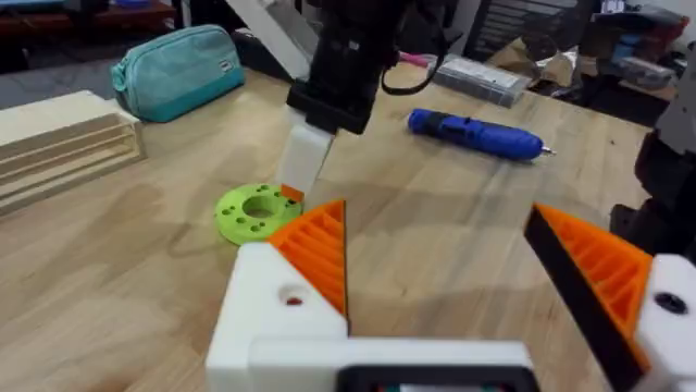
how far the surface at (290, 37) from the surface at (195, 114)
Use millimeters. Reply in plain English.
The estimated distance from the surface at (195, 114) to the surface at (290, 37) is 345 millimeters.
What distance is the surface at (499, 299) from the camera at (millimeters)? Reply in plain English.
From the viewpoint of this photo, the surface at (499, 299) is 379 millimeters away.
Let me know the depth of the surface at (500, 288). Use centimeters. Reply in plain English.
From the viewpoint of this photo, the surface at (500, 288) is 39.1 centimeters away.
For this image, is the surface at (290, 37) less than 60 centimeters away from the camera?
yes
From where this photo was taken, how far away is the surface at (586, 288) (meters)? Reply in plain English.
The distance from the camera to the surface at (586, 288) is 0.134 meters.
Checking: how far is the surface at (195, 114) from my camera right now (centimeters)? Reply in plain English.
The surface at (195, 114) lies at roughly 59.5 centimeters from the camera.
